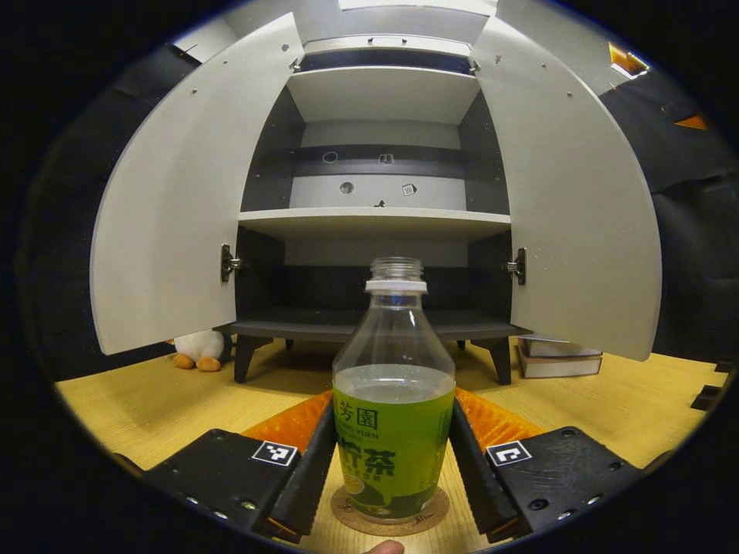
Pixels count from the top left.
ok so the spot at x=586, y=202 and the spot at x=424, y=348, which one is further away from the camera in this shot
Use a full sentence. Looking at the spot at x=586, y=202 and the spot at x=424, y=348, the one further back is the spot at x=586, y=202.
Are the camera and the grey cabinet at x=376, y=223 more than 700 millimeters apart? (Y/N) N
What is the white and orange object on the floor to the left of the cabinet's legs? It looks like a plush toy.
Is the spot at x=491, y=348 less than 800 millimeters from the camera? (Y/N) Y
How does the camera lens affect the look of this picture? The wide fisheye view bends straight edges and leaves the corners black.
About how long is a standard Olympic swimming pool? 50 metres
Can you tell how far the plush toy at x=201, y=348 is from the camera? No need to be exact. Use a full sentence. From the viewpoint of this photo, the plush toy at x=201, y=348 is 393 millimeters away.
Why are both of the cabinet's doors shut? They aren't; both doors are wide open.
